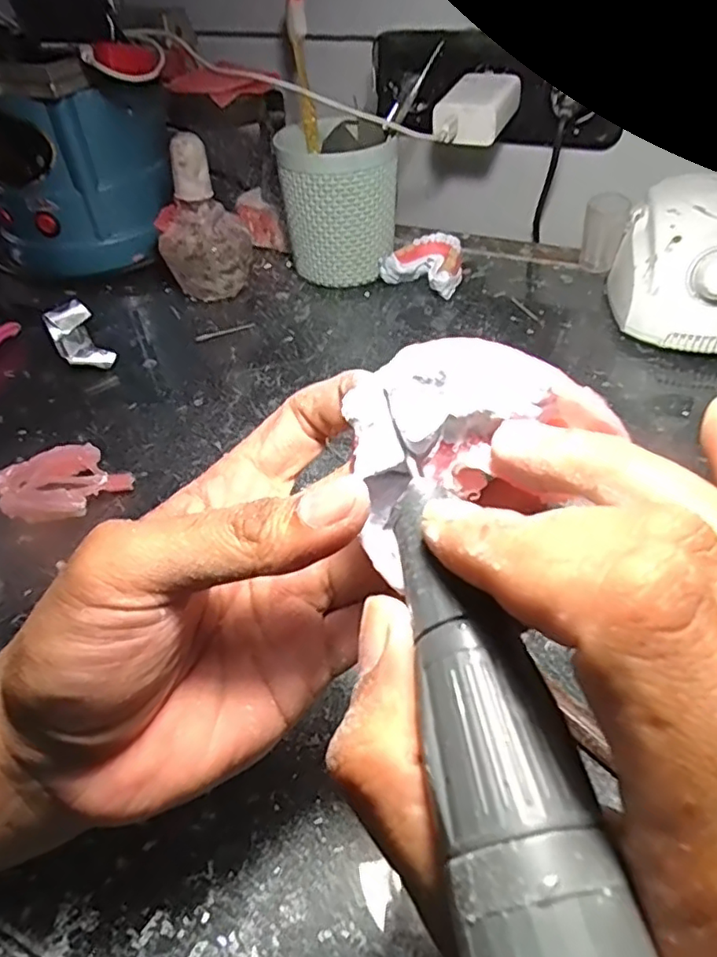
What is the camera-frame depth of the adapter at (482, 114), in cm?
50.7
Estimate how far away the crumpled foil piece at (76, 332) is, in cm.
46.6
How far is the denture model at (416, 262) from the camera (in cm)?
51.9
